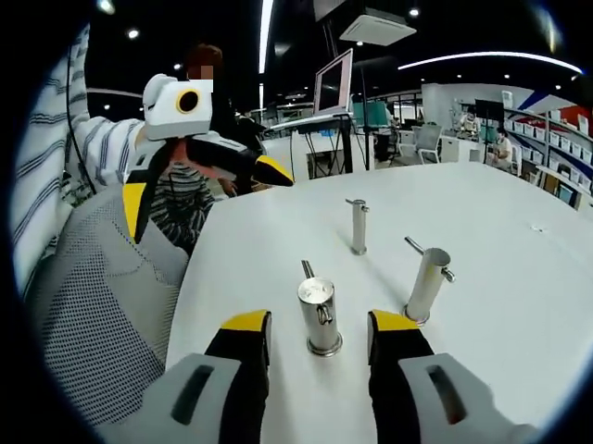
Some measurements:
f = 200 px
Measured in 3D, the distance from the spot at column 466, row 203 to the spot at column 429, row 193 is 89 mm.
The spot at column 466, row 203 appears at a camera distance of 306 mm.
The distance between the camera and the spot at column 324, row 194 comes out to 411 mm.
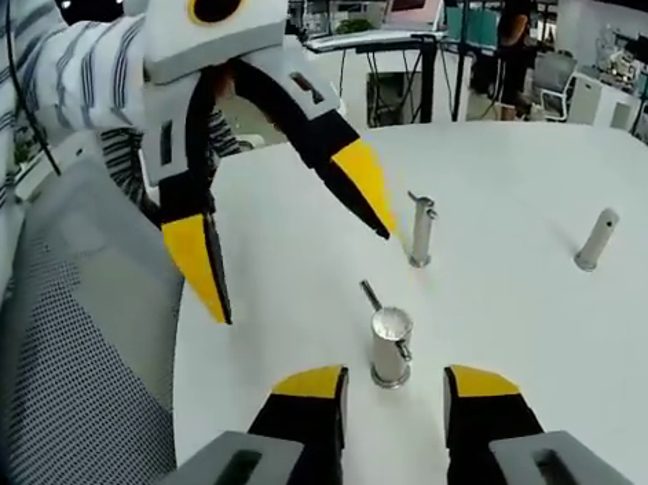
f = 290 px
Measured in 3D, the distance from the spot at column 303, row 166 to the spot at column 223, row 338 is 273 mm.
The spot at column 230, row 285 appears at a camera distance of 257 mm.
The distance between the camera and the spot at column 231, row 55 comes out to 127 mm.
